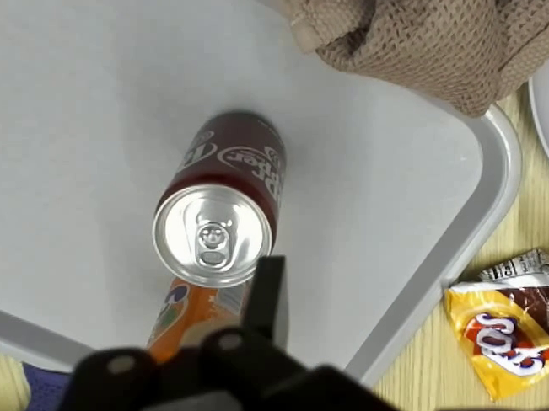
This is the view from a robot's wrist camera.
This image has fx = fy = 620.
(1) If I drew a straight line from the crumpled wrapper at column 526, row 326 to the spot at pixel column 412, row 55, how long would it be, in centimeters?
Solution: 21.3 cm.
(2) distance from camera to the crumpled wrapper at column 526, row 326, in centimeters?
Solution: 38.5 cm.
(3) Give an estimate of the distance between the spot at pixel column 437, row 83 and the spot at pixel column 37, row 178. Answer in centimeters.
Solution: 24.8 cm.
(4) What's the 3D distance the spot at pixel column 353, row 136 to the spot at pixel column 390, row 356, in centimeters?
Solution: 15.9 cm.
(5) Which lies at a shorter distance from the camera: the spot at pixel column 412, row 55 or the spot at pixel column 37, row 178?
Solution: The spot at pixel column 412, row 55.
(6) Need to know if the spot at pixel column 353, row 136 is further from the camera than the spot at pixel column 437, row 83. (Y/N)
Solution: Y.
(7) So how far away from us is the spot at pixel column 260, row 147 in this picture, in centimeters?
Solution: 32.1 cm.
